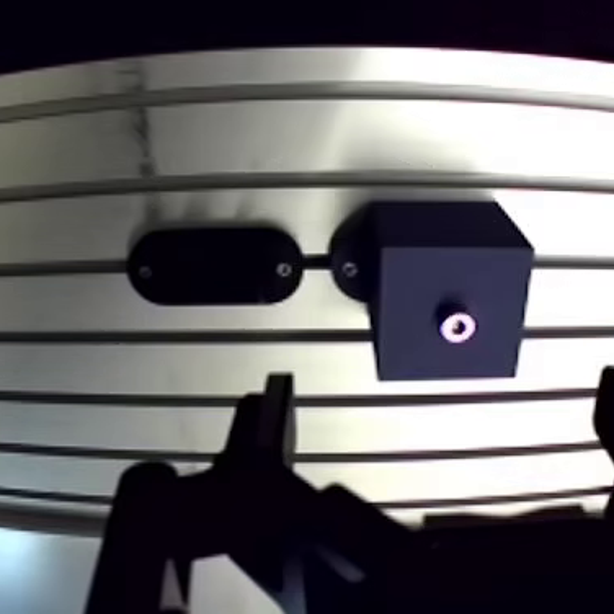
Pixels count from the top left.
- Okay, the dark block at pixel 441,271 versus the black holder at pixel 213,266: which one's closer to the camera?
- The dark block is the nearer one.
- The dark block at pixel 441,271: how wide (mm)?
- I'd say 75 millimetres.
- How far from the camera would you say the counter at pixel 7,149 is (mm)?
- Somewhere near 327 millimetres.
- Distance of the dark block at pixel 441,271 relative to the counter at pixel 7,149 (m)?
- They're about 0.260 metres apart.
